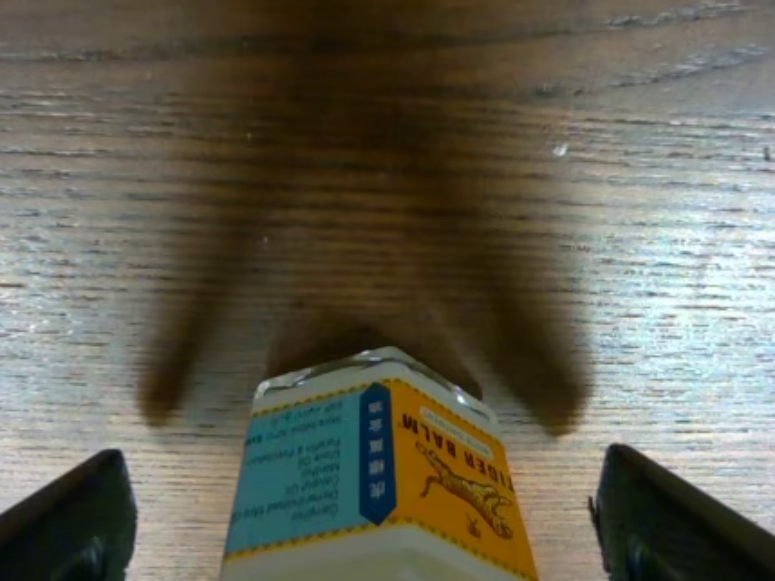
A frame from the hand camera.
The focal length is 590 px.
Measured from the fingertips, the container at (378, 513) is 1.2 inches away.
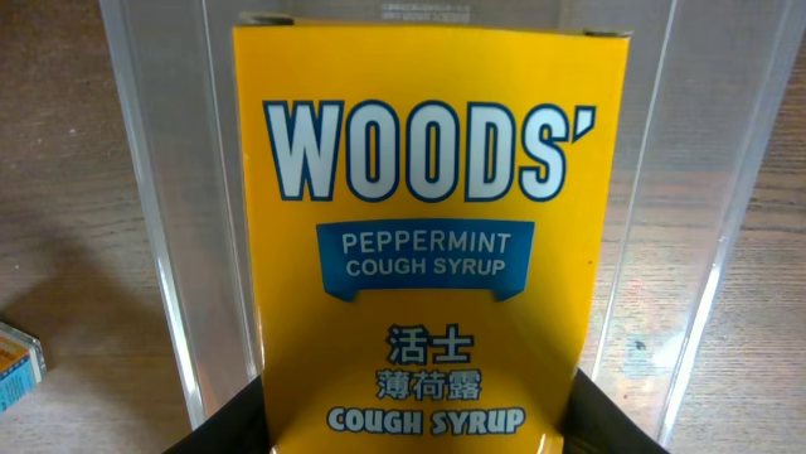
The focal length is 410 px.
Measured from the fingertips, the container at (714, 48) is 7.4 inches away.
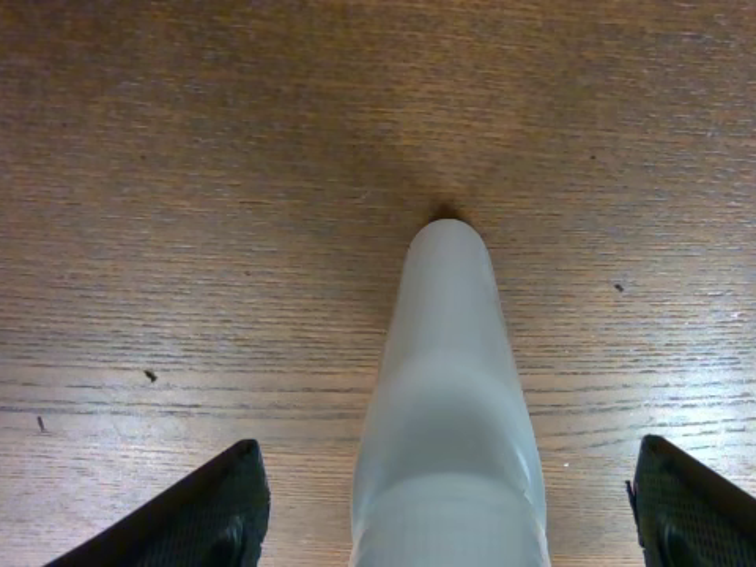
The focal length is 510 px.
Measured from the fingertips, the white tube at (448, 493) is 1.0 inches away.
